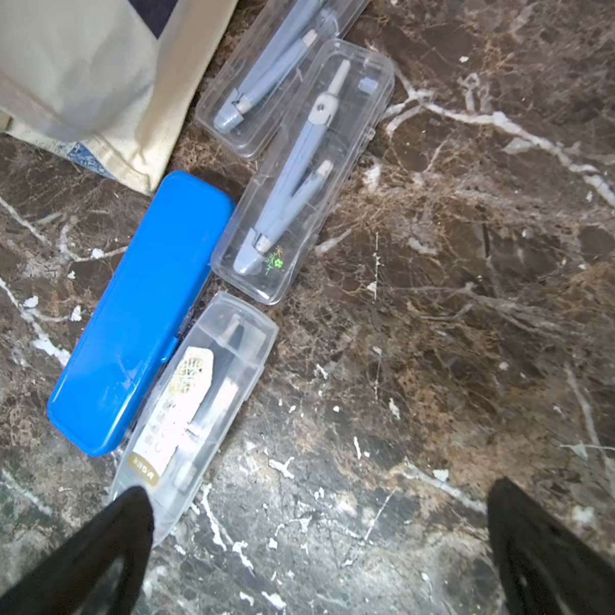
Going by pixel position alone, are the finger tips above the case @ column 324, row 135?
no
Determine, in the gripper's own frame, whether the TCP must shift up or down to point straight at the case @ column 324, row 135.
up
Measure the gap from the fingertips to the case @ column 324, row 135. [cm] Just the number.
16.8
